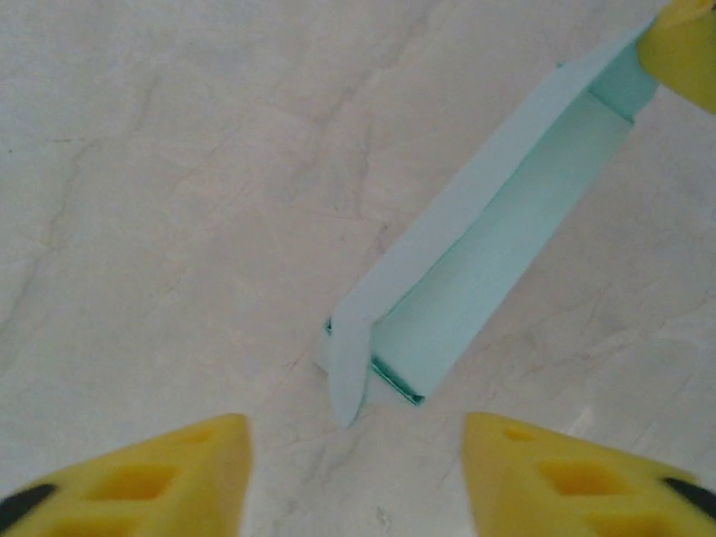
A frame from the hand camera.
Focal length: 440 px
Give the depth of the point at 616,232 relative to the camera. Answer in inches. Tell me briefly.
=> Maybe 11.1 inches.
How far back from the lens is the point at 477,379? Answer in inches. Tell me briefly.
=> Approximately 9.7 inches.
Find the depth of the point at 56,90. Answer in inches. Tell me briefly.
=> I'd say 10.7 inches.
Distance of the point at 165,476 from the lens? Answer in inches. Tell me briefly.
=> I'd estimate 2.7 inches.
Tell me whether the point at 167,442 is closer to the camera than the point at 406,55. Write 1 for yes and 0 for no.
=> 1
Please tell me the depth of the point at 82,378 as seen from the camera. Answer in inches. Tell me briefly.
=> Looks like 9.0 inches.
